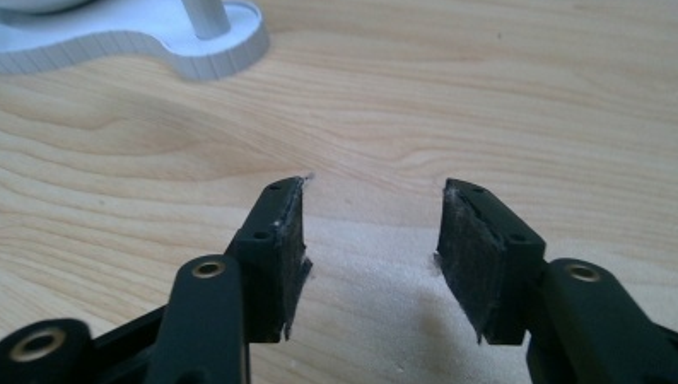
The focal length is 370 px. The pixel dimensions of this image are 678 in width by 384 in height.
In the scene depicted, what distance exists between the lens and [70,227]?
6.11 inches

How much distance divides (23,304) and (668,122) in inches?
10.54

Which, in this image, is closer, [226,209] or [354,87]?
[226,209]

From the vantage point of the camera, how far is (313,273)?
0.434 feet

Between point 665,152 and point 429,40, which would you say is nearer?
point 665,152

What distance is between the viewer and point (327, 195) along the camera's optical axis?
0.152 m

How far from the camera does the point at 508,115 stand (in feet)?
0.550

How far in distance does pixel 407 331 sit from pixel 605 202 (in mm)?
91

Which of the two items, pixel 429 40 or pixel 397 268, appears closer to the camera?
pixel 397 268

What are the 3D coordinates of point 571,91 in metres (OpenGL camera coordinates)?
(0.109, 0.047, -0.173)

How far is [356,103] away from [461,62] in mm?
61

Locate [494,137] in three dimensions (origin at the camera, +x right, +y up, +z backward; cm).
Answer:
(6.8, 2.4, -16.1)

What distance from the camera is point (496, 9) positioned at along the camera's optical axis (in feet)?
0.714

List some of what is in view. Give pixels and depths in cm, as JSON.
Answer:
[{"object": "post", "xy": [205, 12], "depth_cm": 19.7}]

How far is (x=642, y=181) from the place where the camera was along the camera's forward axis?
14.1cm

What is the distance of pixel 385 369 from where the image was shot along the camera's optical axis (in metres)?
0.112

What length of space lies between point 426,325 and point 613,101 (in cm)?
13.7

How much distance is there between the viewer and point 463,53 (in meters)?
0.196
